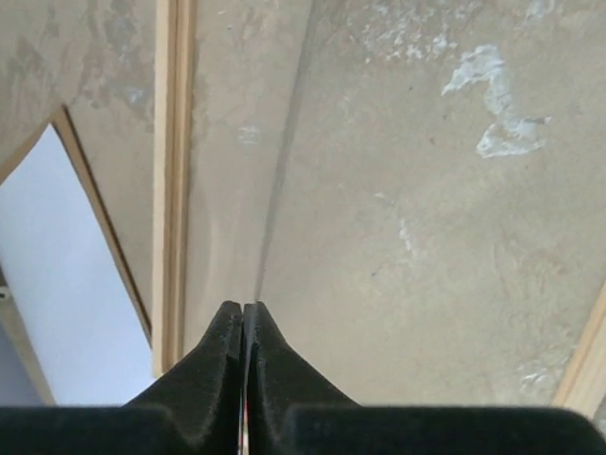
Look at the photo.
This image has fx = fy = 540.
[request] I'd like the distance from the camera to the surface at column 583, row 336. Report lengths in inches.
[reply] 11.3 in.
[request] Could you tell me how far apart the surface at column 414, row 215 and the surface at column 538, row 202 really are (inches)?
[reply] 2.7 in.
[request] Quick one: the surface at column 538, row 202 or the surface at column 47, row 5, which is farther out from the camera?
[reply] The surface at column 47, row 5.
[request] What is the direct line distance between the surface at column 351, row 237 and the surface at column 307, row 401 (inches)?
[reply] 11.0 in.
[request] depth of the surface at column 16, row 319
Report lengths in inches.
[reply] 28.9 in.
